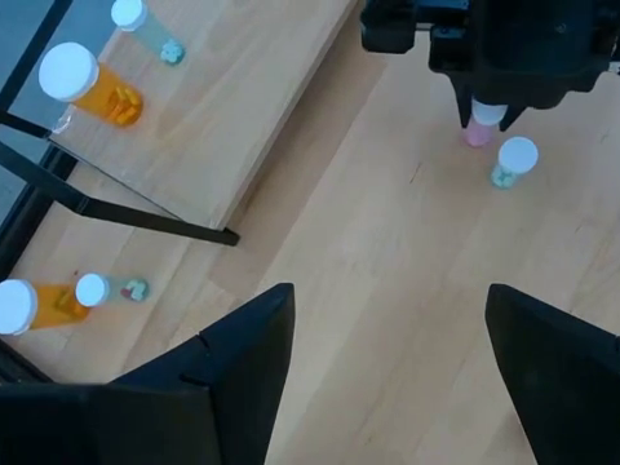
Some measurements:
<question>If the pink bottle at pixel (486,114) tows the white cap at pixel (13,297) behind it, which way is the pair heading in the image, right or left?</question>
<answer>right</answer>
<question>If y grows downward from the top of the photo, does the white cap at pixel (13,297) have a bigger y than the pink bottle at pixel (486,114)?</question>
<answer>yes</answer>
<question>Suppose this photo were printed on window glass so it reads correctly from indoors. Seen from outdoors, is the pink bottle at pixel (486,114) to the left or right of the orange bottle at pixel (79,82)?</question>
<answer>left</answer>
